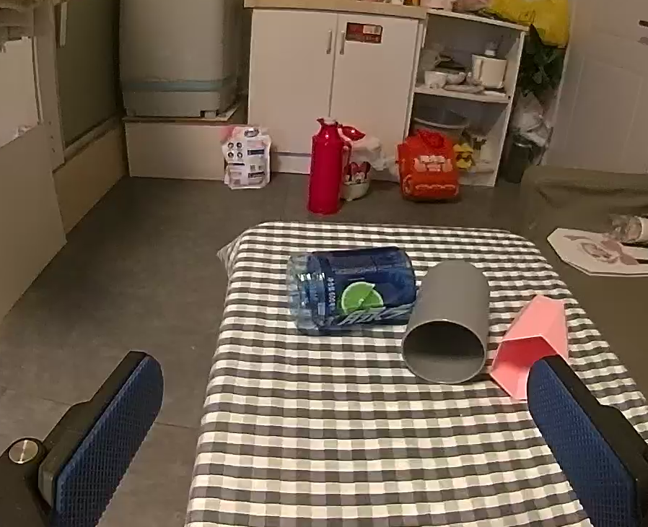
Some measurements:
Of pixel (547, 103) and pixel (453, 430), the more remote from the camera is pixel (547, 103).
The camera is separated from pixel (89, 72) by 4.8 ft.
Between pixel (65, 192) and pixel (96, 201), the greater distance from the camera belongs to pixel (96, 201).
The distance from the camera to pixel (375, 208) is 5.8 ft.
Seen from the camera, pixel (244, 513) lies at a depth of 0.8 ft.
